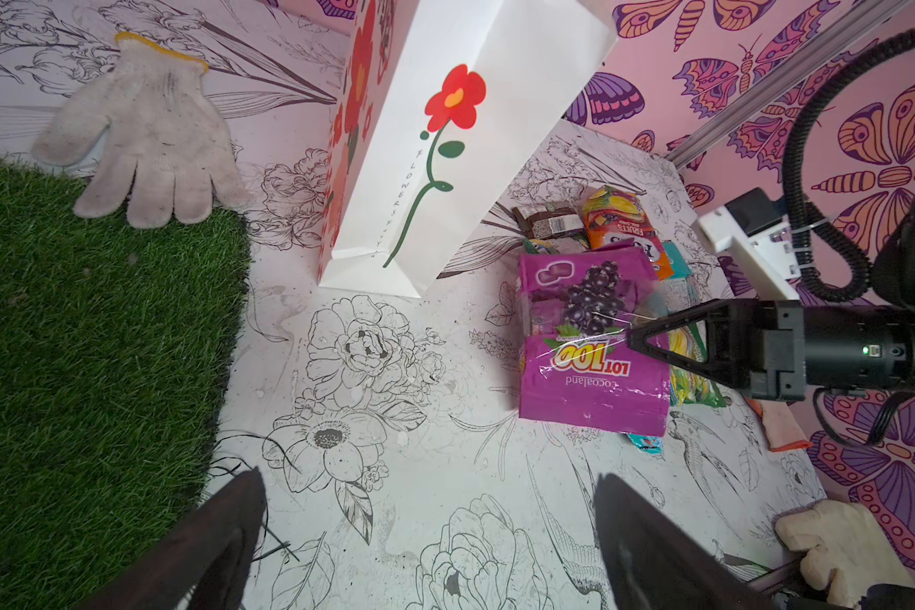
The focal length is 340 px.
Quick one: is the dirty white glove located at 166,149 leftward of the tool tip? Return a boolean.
true
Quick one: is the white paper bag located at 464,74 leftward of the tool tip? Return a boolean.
false
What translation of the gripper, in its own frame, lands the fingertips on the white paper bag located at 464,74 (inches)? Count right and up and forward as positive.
[0.9, 4.2, 6.2]
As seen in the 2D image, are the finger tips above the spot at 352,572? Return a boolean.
true
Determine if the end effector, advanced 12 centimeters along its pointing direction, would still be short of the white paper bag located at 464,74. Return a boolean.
true
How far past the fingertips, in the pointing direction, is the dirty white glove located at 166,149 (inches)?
11.3
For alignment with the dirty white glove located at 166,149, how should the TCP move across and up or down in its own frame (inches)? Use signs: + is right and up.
[-9.4, 2.4]
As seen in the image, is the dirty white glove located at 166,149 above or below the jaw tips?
above
